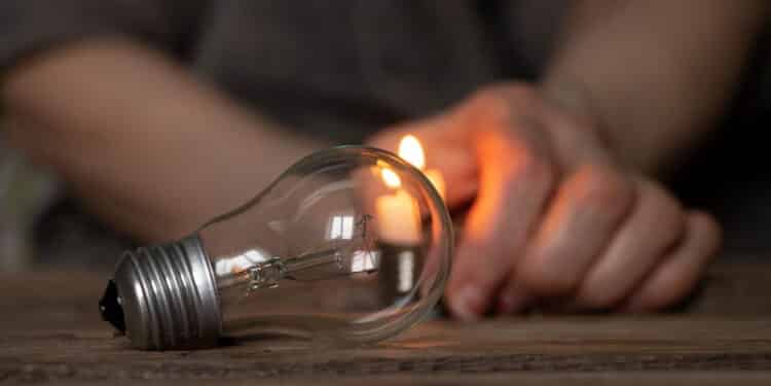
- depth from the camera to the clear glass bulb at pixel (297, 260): 40.4 centimeters
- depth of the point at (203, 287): 38.5 centimeters
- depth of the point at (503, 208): 50.0 centimeters
